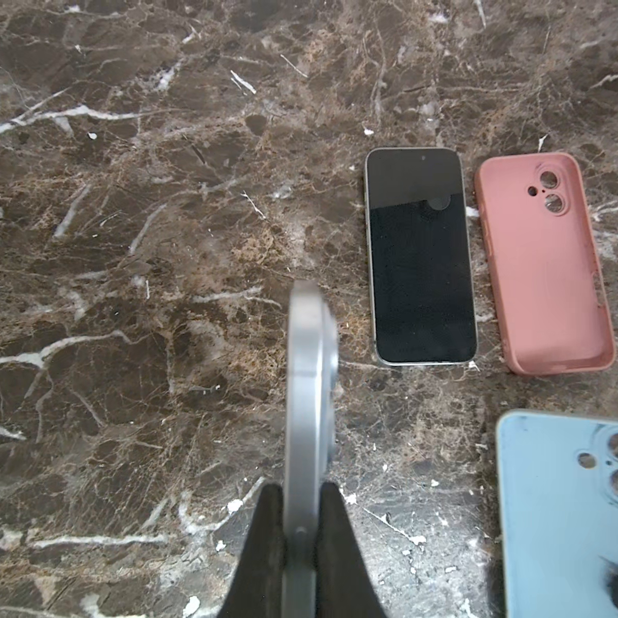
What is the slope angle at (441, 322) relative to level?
1 degree.
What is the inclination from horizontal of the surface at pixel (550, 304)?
1 degree.
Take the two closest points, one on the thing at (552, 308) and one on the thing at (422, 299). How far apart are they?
1.0 cm.
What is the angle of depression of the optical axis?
79 degrees.
